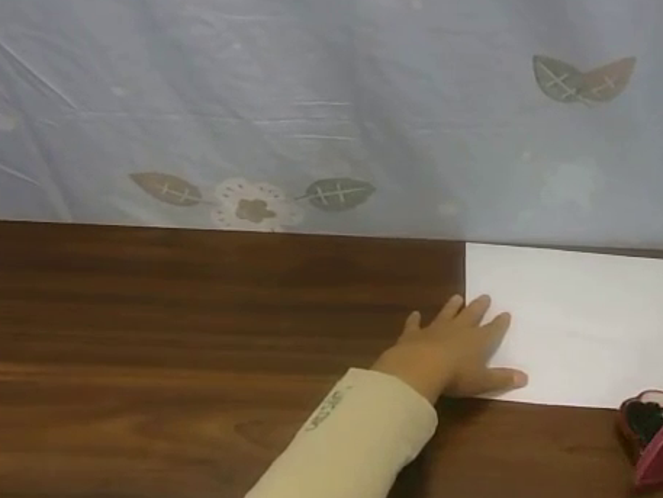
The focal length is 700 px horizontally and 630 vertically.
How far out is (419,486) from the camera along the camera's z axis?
0.524 metres

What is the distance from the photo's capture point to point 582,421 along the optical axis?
557 millimetres

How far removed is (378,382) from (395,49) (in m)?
0.292

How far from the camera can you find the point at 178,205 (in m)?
0.722

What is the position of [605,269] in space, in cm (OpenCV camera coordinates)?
(29.3, 2.4, 72.2)

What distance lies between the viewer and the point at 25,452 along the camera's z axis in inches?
21.50

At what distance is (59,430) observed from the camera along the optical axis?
559 millimetres

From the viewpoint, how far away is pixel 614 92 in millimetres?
558

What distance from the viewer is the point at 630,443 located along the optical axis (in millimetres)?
530

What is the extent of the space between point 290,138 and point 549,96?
0.236m

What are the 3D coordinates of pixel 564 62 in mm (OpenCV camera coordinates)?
(195, -172, 549)

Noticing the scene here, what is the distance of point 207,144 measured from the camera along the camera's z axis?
653 mm

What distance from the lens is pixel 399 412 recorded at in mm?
420

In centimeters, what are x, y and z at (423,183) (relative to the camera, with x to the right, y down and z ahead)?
(9.1, -7.2, 67.5)
